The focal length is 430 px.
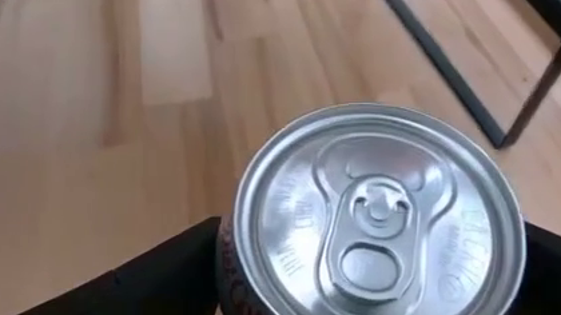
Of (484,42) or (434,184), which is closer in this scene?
(434,184)

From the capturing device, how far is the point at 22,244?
21.4 cm

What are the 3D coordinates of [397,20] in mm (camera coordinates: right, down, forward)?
(86, -101, 309)

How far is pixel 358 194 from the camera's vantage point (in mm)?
89

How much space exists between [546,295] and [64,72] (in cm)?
28.9

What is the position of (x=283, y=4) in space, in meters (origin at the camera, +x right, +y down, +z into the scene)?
(0.004, -0.114, 0.324)

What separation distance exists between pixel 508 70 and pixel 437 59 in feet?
0.158

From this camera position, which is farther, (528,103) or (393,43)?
(393,43)

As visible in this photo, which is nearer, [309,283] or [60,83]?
[309,283]

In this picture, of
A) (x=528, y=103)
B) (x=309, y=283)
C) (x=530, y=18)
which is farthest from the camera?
(x=530, y=18)

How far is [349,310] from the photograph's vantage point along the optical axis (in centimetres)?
7.6

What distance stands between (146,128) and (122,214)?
0.055 m

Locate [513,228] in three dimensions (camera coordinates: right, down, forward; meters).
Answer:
(0.048, 0.015, 0.084)

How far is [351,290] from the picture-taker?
77 mm

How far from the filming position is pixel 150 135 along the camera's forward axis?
0.825ft

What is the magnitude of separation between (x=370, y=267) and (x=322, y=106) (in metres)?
0.188

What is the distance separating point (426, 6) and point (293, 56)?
0.388ft

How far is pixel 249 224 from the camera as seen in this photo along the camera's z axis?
8.6cm

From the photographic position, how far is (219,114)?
0.852ft

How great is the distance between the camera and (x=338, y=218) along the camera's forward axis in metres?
0.086

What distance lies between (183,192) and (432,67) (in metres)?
0.177

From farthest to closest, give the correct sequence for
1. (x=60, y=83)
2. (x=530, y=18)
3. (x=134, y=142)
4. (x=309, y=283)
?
(x=530, y=18) > (x=60, y=83) > (x=134, y=142) > (x=309, y=283)

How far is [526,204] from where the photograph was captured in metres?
0.215
